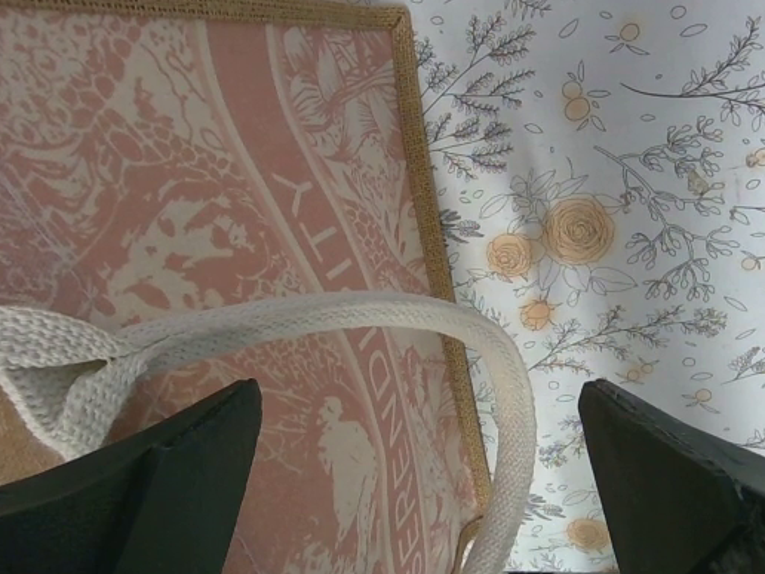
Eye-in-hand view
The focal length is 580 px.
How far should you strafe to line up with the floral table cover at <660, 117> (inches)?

right: 4.7 inches

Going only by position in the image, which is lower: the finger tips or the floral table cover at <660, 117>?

the finger tips

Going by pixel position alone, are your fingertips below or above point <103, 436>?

above

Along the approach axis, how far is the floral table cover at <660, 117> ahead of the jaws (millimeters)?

178 millimeters

